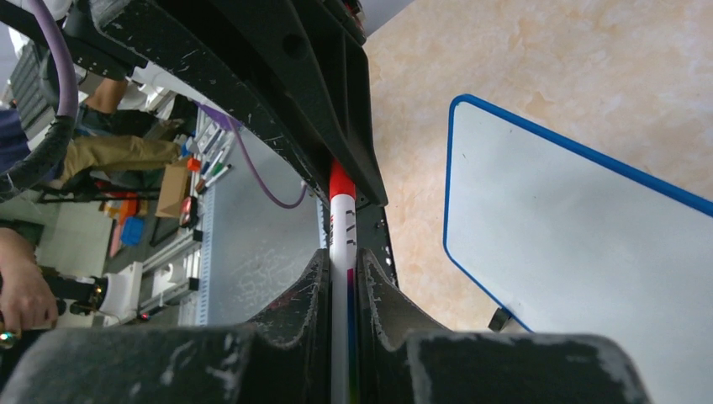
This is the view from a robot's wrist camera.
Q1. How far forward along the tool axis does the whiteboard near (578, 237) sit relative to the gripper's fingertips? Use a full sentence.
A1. The forward distance from the fingertips along the gripper's pointing direction to the whiteboard is 0.067 m.

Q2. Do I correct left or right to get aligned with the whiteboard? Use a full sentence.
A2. The lateral correction needed for the whiteboard is to the right.

